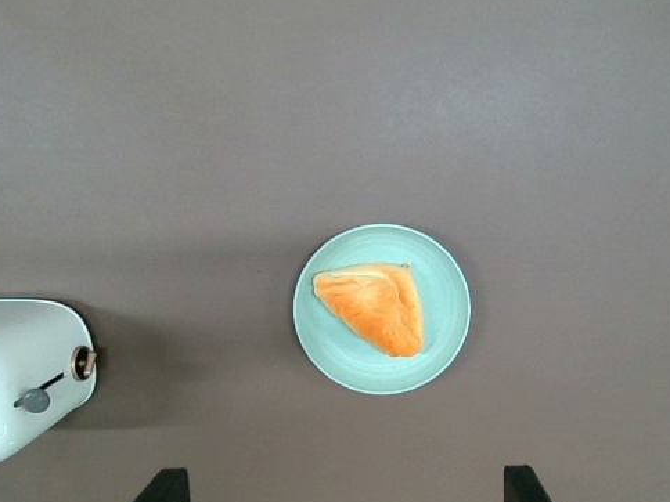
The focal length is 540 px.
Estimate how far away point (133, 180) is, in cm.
59.2
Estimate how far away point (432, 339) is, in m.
0.622
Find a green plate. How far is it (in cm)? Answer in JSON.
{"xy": [446, 310], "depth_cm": 61.5}
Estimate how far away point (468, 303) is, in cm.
60.7
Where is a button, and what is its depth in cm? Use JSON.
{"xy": [33, 398], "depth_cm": 49.1}
